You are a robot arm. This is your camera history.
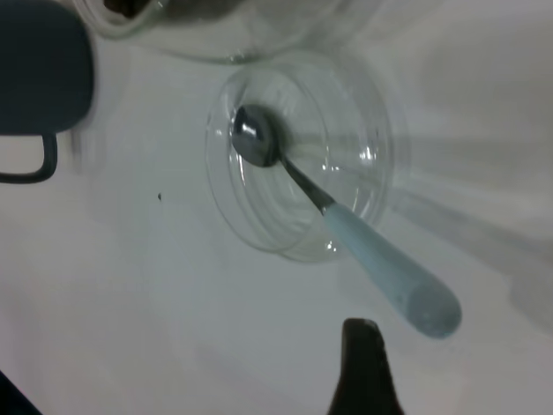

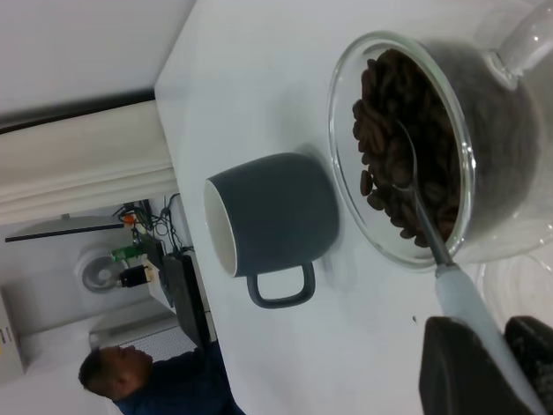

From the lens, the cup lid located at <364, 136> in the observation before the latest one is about twenty centimetres away.
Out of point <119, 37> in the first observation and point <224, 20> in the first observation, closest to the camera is point <119, 37> in the first observation.
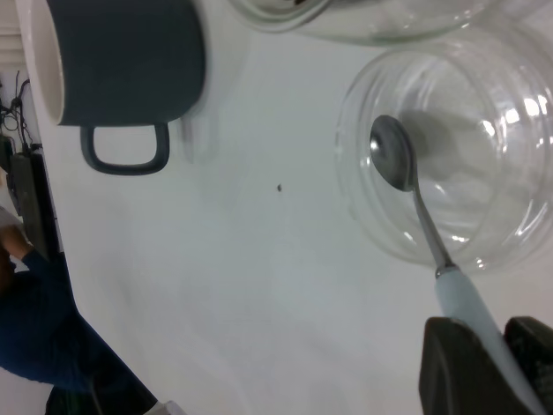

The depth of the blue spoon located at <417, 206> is twenty centimetres.
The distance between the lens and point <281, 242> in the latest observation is thirty-one centimetres.
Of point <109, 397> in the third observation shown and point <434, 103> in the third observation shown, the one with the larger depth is point <109, 397> in the third observation shown.
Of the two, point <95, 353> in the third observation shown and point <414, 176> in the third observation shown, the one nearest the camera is point <414, 176> in the third observation shown.
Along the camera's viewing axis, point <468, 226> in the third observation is twenty centimetres out.
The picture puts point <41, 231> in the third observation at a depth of one hundred thirty-two centimetres.
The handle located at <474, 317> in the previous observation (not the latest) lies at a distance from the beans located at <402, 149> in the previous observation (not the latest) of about nine centimetres.
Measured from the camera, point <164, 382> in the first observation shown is thirty-six centimetres away.
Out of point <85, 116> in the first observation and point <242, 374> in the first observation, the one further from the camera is point <85, 116> in the first observation.
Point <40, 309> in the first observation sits fifty-four centimetres from the camera.
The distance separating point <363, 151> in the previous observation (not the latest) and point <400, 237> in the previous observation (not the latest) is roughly four centimetres.
